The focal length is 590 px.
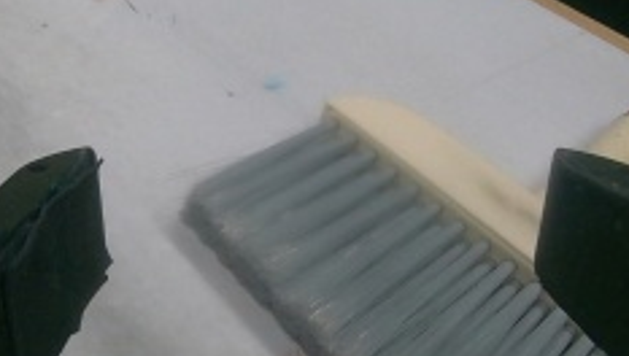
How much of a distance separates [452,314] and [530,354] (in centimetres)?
2.3

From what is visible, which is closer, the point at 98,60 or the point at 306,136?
the point at 306,136

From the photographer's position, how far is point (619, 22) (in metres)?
1.622

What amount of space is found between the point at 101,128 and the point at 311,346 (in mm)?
109

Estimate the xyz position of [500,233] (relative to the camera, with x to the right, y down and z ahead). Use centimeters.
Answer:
(5.8, 1.7, 18.9)

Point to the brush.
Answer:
(419,257)

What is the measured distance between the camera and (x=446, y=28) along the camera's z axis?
35.8cm

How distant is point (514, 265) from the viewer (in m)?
0.187

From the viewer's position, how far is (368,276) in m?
0.170

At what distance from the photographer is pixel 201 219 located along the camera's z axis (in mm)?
175

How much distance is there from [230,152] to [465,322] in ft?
0.330

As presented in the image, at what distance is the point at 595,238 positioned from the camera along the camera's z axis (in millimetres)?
92

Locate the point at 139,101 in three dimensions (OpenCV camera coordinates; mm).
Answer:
(-68, -30, 222)

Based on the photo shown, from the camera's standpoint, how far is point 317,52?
0.290m

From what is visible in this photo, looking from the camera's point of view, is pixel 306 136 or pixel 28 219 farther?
pixel 306 136

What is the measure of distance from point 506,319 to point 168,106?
141 millimetres

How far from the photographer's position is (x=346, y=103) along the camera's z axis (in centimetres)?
21.9
